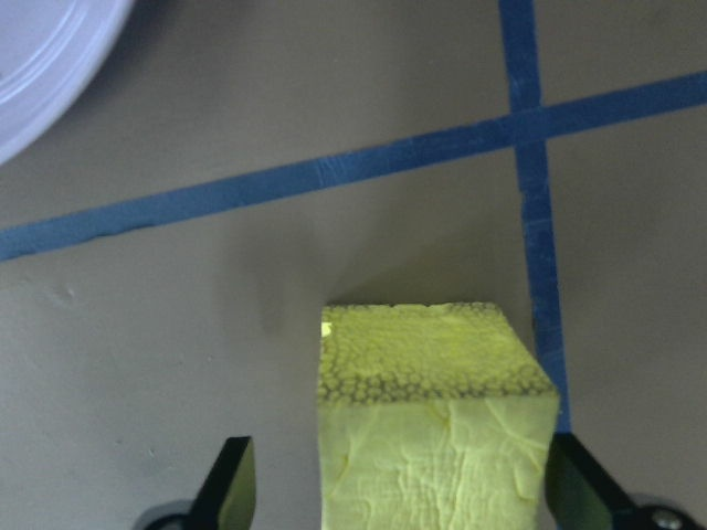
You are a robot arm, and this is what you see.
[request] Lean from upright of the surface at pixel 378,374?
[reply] 0°.
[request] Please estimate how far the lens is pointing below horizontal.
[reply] 71°.
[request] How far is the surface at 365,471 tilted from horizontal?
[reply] 1°.
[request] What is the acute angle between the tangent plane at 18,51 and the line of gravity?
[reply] 79°.
